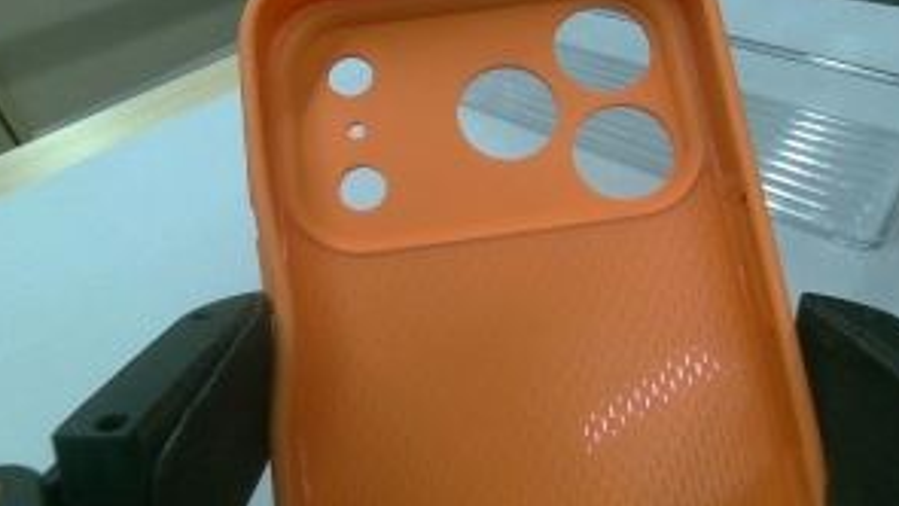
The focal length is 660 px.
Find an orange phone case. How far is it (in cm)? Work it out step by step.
Pixel: (550, 477)
Opposite edges: (279, 323), (780, 283)
Apparent size = √((780 - 279)² + (323 - 283)²) = 503 px
Physical size ≈ 6.7 cm
Depth = focal length × physical size / apparent size = 660 × 6.7 / 503 = 8.8 cm
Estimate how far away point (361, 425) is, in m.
0.091
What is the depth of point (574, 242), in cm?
9.6
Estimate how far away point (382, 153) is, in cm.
10.0
